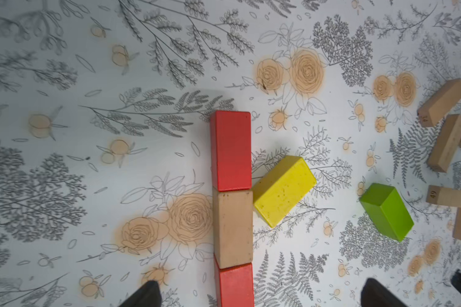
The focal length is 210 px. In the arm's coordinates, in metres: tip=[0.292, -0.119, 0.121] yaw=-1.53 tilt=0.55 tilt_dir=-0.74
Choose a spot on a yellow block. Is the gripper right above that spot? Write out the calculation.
Yellow block: pixel (284, 190)
Going straight down, the gripper lands at: (220, 231)
Error right in the picture ≈ 0.056 m
Error up in the picture ≈ 0.028 m
Picture right, in the arm's axes = (cos(yaw), sin(yaw)) = (cos(-1.53), sin(-1.53)) = (0.041, -0.999)
Picture up, in the arm's axes = (-sin(yaw), cos(yaw)) = (0.999, 0.041)
Move = error right × picture right + error up × picture up = 0.056 × (0.041, -0.999) + 0.028 × (0.999, 0.041) = (0.030, -0.055) m
Goal = tip + move = (0.292, -0.119) + (0.030, -0.055) = (0.322, -0.174) m
Length of the move = √(0.030² + (-0.055)²) = 0.063 m
Lined up (within 0.02 m)? 0.063 ≥ 0.02, so no
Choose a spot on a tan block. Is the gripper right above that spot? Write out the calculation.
Tan block: pixel (233, 228)
Going straight down, the gripper lands at: (220, 231)
Error right in the picture ≈ 0.010 m
Error up in the picture ≈ 0.002 m
Picture right, in the arm's axes = (cos(yaw), sin(yaw)) = (cos(-1.53), sin(-1.53)) = (0.041, -0.999)
Picture up, in the arm's axes = (-sin(yaw), cos(yaw)) = (0.999, 0.041)
Move = error right × picture right + error up × picture up = 0.010 × (0.041, -0.999) + 0.002 × (0.999, 0.041) = (0.002, -0.010) m
Goal = tip + move = (0.292, -0.119) + (0.002, -0.010) = (0.294, -0.129) m
Length of the move = √(0.002² + (-0.010)²) = 0.010 m
Lined up (within 0.02 m)? 0.010 < 0.02, so yes
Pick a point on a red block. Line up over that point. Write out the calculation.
Red block: pixel (231, 150)
Going straight down, the gripper lands at: (220, 231)
Error right in the picture ≈ 0.009 m
Error up in the picture ≈ 0.060 m
Picture right, in the arm's axes = (cos(yaw), sin(yaw)) = (cos(-1.53), sin(-1.53)) = (0.041, -0.999)
Picture up, in the arm's axes = (-sin(yaw), cos(yaw)) = (0.999, 0.041)
Move = error right × picture right + error up × picture up = 0.009 × (0.041, -0.999) + 0.060 × (0.999, 0.041) = (0.060, -0.007) m
Goal = tip + move = (0.292, -0.119) + (0.060, -0.007) = (0.352, -0.126) m
Length of the move = √(0.060² + (-0.007)²) = 0.060 m
Lined up before moving (within 0.02 m)? 0.060 ≥ 0.02, so no
